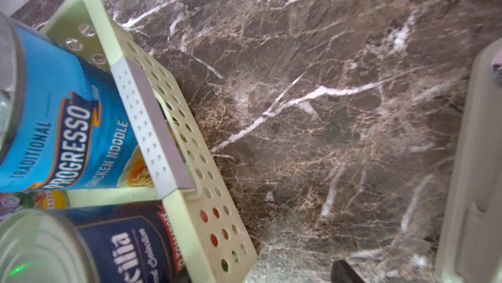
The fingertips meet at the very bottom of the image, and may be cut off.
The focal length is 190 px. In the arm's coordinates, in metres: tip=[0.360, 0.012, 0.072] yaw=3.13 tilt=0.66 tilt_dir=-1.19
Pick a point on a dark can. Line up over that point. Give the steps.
Dark can: at (129, 259)
Spot straight below the gripper: (285, 244)
Gap right in the image ≈ -0.048 m
Gap up in the image ≈ 0.011 m (measured parallel to the ground, though from here the point appears below the landing spot)
Image right, in the arm's axes = (cos(yaw), sin(yaw)) = (cos(3.13), sin(3.13)) = (-1.000, 0.012)
Image up, in the arm's axes = (-sin(yaw), cos(yaw)) = (-0.012, -1.000)
Move = gap right × image right + gap up × image up = -0.048 × (-1.000, 0.012) + 0.011 × (-0.012, -1.000) = (0.048, -0.012) m
New position = tip + move = (0.360, 0.012) + (0.048, -0.012) = (0.408, 0.000) m
Length of the move = √(0.048² + (-0.012)²) = 0.049 m
Lined up before the move (within 0.02 m)? 0.049 ≥ 0.02, so no
